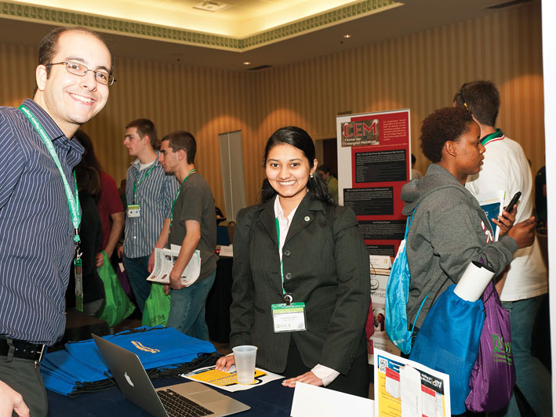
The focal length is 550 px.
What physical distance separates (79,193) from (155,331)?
1554 mm

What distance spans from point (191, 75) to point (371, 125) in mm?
7198

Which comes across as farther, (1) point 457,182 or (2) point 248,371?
(1) point 457,182

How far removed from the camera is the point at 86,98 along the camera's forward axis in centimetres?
138

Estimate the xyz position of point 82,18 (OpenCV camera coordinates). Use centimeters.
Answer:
(-263, -256, 733)

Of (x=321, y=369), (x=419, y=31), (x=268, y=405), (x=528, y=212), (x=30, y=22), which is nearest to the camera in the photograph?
(x=268, y=405)

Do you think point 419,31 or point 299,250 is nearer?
point 299,250

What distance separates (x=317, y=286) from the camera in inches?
78.9

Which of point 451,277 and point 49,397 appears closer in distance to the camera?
point 49,397

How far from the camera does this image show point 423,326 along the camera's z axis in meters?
1.89

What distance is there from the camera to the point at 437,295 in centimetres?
214

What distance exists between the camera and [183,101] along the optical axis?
10.3 m

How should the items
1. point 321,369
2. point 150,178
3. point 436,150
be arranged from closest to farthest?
point 321,369, point 436,150, point 150,178

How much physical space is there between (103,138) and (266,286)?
7.91 m

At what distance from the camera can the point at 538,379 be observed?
2629 millimetres

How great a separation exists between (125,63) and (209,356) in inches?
332

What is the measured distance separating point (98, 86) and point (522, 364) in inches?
90.8

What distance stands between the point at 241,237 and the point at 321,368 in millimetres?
602

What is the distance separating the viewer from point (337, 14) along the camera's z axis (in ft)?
25.1

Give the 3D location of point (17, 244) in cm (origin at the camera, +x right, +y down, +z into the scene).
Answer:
(-57, 8, 118)

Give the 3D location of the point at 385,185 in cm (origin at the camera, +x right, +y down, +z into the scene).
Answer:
(76, -16, 384)

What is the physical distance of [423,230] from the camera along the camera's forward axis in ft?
6.96

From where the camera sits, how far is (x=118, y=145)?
9.44 m
